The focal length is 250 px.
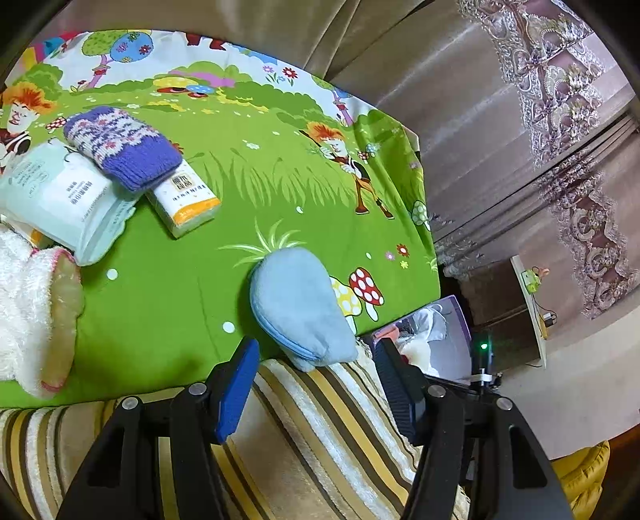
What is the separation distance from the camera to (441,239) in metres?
1.703

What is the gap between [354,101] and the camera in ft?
1.800

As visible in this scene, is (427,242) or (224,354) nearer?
(224,354)

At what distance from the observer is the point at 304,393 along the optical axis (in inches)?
6.15

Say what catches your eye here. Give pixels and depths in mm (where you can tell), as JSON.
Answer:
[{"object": "light blue soft pouch", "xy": [298, 316], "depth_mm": 195}, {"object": "white fluffy slipper", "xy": [32, 304]}, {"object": "purple knitted mitten", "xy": [120, 144]}, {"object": "green cartoon sheet", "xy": [180, 288], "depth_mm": 185}, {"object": "striped fringed throw", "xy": [320, 440], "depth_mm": 126}, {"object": "box", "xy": [440, 332], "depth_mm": 455}]

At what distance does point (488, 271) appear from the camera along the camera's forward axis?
5.252ft

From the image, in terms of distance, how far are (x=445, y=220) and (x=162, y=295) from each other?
1.328 m

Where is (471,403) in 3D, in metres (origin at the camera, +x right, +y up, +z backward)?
(0.056, -0.046, -0.067)

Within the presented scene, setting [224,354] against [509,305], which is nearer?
[224,354]

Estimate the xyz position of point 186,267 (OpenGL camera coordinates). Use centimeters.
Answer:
(-11.3, 0.8, -19.5)

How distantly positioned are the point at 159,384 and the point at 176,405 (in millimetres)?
112

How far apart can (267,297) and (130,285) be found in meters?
0.117

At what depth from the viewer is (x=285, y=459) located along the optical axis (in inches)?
4.27

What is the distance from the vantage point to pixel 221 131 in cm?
29.2

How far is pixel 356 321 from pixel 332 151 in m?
0.340

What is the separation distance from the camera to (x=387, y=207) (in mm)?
463

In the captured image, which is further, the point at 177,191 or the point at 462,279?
the point at 462,279

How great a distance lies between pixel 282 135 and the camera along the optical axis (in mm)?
369
